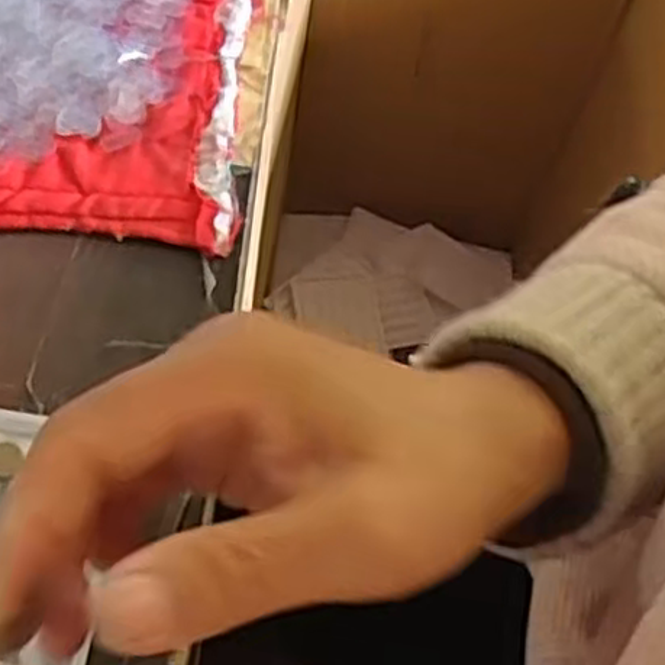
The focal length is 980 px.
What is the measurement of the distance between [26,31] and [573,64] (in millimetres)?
730

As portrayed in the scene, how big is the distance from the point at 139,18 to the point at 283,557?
299mm

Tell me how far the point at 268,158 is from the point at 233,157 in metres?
0.680

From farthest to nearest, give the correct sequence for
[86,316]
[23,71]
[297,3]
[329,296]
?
[329,296] > [297,3] > [23,71] > [86,316]

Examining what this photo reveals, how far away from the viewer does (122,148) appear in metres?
0.395

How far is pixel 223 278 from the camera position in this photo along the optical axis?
0.376 meters

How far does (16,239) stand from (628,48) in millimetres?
797

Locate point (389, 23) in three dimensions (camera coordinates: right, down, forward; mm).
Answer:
(55, -309, 969)

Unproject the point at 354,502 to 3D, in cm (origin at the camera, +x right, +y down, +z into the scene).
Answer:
(0.4, 3.5, 21.0)

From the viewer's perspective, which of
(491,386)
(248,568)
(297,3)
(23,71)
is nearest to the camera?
(248,568)

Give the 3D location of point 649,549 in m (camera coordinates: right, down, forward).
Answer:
(0.084, 0.058, 0.277)

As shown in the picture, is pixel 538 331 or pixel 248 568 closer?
pixel 248 568

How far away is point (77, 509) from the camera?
8.45 inches

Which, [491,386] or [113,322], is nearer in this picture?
[491,386]

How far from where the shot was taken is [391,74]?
3.379 feet

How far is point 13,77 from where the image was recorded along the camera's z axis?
39.7 centimetres

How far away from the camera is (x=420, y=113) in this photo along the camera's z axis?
3.538 ft

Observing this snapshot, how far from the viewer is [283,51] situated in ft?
3.241

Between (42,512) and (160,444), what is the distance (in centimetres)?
2.9

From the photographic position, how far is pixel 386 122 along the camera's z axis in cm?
107.8

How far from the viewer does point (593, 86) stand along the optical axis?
104.4 centimetres

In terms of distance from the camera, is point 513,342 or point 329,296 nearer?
point 513,342
